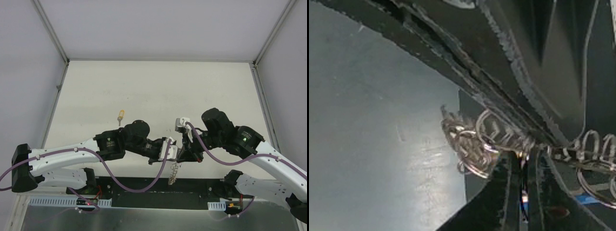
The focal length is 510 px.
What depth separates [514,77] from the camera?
11.5 centimetres

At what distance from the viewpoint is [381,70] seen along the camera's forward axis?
444mm

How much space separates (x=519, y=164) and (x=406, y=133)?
305 millimetres

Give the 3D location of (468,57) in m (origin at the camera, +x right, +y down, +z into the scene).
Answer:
(0.002, -0.012, 0.105)

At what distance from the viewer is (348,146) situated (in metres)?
0.457

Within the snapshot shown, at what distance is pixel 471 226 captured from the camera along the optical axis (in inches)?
3.54

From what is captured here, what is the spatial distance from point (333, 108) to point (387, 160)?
76mm

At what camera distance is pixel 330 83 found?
1.552 ft

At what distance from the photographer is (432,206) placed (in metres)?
0.410

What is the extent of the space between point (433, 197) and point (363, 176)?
0.234 feet

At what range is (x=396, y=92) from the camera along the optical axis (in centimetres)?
43.5

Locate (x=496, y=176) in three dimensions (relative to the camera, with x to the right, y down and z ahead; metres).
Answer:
(0.008, 0.014, 0.118)

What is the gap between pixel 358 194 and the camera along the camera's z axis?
0.448 metres

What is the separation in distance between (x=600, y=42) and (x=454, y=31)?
0.900ft

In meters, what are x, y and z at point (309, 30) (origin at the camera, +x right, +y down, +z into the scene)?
(-0.139, -0.079, 0.490)

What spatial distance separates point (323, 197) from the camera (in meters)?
0.468
